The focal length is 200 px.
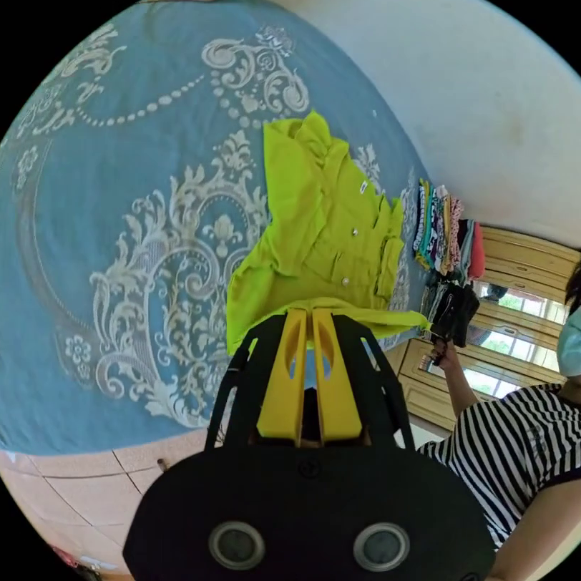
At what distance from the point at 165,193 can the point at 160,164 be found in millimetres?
48

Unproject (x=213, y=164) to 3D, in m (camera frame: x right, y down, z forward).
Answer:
(-0.131, -0.212, 0.291)

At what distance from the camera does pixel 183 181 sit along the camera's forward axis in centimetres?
26.5

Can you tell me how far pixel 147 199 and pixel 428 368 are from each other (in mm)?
2621

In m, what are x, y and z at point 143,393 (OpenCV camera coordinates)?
(-0.255, 0.163, 0.259)

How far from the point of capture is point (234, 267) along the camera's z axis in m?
0.355

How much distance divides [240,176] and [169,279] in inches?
8.32

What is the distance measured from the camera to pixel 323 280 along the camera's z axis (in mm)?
509

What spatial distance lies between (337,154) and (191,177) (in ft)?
1.137

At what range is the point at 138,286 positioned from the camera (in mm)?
250

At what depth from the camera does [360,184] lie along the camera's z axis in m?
0.545

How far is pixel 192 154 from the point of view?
26.2 centimetres

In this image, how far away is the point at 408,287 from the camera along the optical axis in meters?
1.038

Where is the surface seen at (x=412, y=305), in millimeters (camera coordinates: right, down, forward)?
(804, 84, 1169)

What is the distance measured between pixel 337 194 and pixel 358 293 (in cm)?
31.9

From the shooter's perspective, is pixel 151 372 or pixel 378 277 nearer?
pixel 151 372

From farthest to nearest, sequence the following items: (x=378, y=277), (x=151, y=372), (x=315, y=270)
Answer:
(x=378, y=277) > (x=315, y=270) > (x=151, y=372)

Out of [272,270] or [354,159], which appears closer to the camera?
[272,270]

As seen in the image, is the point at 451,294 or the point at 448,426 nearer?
the point at 451,294

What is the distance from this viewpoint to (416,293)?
1190 mm

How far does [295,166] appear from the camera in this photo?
1.155ft

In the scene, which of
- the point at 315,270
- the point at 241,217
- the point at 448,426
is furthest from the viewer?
the point at 448,426

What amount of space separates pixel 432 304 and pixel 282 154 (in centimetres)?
146.3
